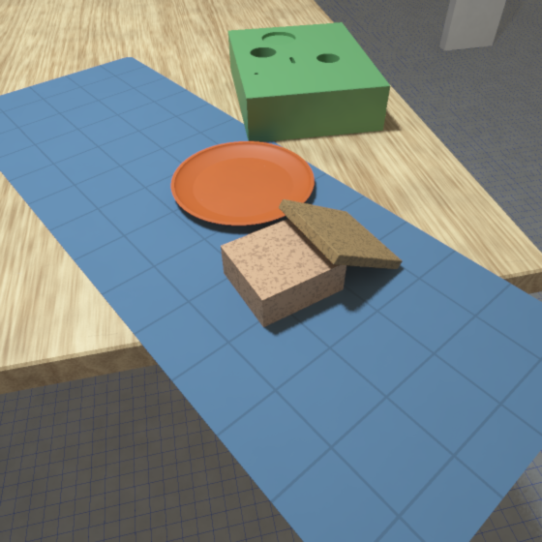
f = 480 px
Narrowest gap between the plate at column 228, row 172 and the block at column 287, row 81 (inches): 0.4 inches
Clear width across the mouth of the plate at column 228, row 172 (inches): 4.9 inches
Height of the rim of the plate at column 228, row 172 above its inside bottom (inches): 0.3 inches
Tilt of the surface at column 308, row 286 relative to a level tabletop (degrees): 90 degrees
